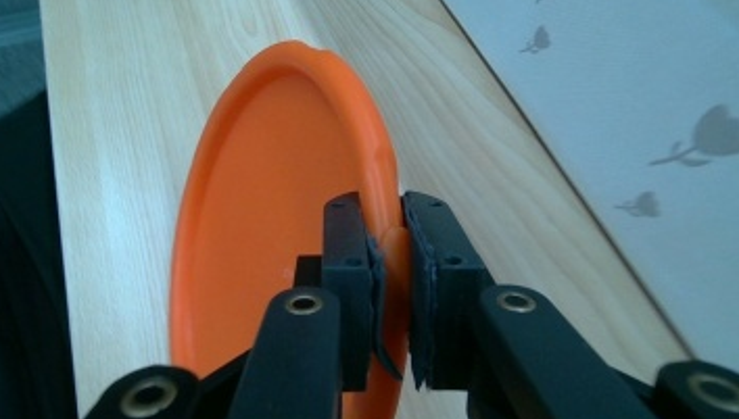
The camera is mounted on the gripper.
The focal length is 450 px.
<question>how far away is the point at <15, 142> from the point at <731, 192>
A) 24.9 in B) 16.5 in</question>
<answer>B</answer>
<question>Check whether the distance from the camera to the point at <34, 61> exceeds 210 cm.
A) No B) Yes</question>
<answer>A</answer>
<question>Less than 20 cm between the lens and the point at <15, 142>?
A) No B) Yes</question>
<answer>A</answer>
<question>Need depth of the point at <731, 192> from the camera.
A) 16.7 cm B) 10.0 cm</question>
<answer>A</answer>
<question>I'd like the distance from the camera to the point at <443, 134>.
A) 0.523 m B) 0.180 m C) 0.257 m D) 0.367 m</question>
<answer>C</answer>
